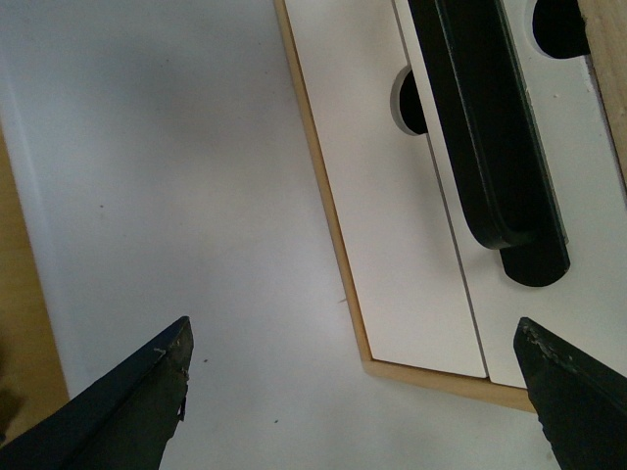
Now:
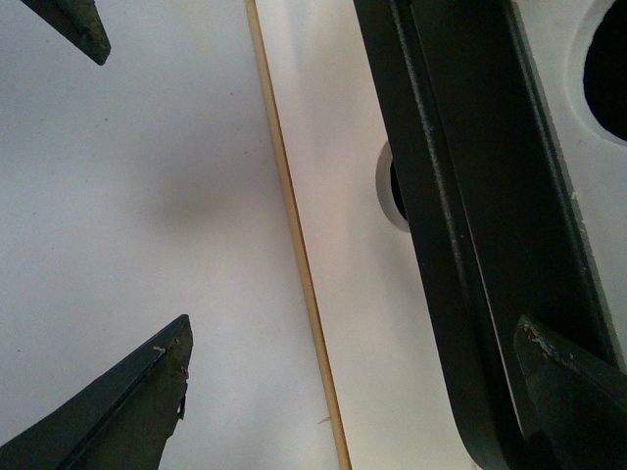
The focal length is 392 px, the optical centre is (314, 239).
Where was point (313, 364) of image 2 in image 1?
[332, 259]
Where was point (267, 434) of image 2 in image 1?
[303, 308]
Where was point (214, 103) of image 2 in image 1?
[246, 52]
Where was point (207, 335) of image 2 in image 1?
[255, 233]
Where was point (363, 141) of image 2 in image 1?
[381, 75]
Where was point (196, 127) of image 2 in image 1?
[234, 72]
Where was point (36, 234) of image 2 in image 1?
[126, 151]
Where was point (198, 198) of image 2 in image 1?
[240, 128]
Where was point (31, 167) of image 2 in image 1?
[116, 99]
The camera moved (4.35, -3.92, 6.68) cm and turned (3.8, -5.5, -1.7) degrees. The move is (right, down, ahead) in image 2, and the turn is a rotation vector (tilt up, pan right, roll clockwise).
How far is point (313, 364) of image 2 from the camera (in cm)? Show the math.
Same point in image 1: (332, 259)
Lens distortion: small
Corrected for the turn = (332, 259) rotated by (-3.8, 5.5, 1.7) degrees = (369, 287)
Parallax in y = 287 - 364 = -77 px
Pixels from centre = 287 - 239 = 48 px
Depth = (focal length * move down - pixels from centre * move ahead) / parallax = (392 * (-3.92) - 48 * 6.68) / (-77) = (-1536.64 - 320.64) / (-77) = -1857.28 / (-77) = 24.1 cm
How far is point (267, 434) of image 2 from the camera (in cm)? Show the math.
Same point in image 1: (303, 308)
Lens distortion: small
Corrected for the turn = (303, 308) rotated by (-3.8, 5.5, 1.7) degrees = (338, 336)
Parallax in y = 336 - 434 = -98 px
Pixels from centre = 336 - 239 = 97 px
Depth = (focal length * move down - pixels from centre * move ahead) / parallax = (392 * (-3.92) - 97 * 6.68) / (-98) = (-1536.64 - 647.96) / (-98) = -2184.6 / (-98) = 22.3 cm
